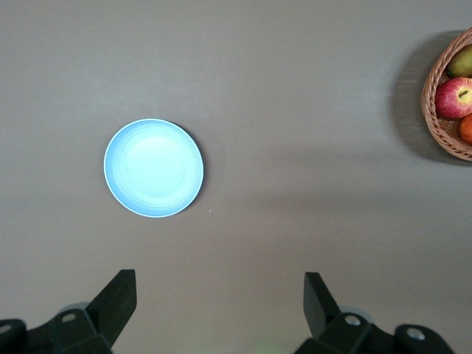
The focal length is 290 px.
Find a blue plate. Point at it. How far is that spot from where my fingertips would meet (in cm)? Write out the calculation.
Where the fingertips would meet: at (220, 288), depth: about 16.4 cm
Blue plate: at (153, 165), depth: about 58.5 cm
Forward = object depth - fingertip depth = 58.5 - 16.4 = 42.1 cm
Right of the fingertips: about -16.4 cm
Down from the fingertips: about -9.2 cm
Distance = sqrt(forward^2 + right^2 + down^2) = sqrt(42.1^2 + (-16.4)^2 + (-9.2)^2) = 46.1 cm
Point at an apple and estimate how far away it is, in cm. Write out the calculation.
Location: (453, 99)
Edges: (453, 78), (453, 119)
Apparent size = 119 - 78 = 41 px
Real size: about 7.0 cm
Depth = focal length * real size / apparent size = 290 * 7.0 / 41 = 49.5 cm
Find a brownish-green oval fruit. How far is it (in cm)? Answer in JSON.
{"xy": [459, 66], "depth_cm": 49.8}
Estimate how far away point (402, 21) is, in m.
0.537
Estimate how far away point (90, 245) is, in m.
0.624
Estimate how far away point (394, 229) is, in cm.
61.7
